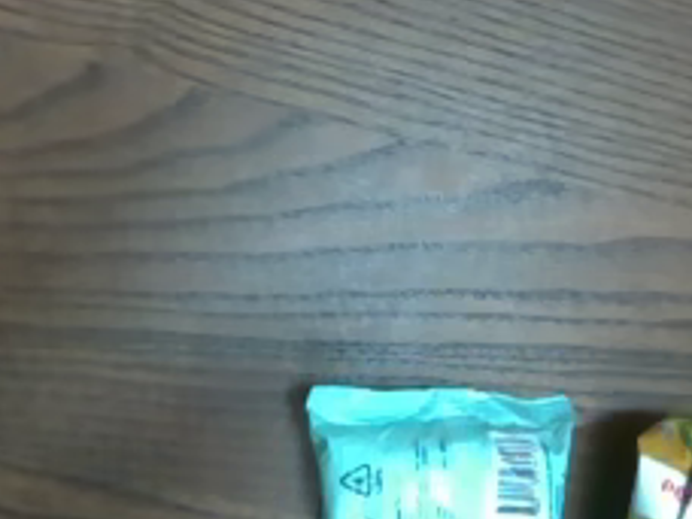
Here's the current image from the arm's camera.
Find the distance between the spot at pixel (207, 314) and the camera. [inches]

11.8

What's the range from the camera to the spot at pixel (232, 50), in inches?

11.9

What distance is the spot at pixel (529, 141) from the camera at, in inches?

12.5

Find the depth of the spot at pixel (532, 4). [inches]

12.5

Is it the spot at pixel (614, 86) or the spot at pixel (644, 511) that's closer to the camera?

spot at pixel (644, 511)

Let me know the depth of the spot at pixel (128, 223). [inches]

11.7

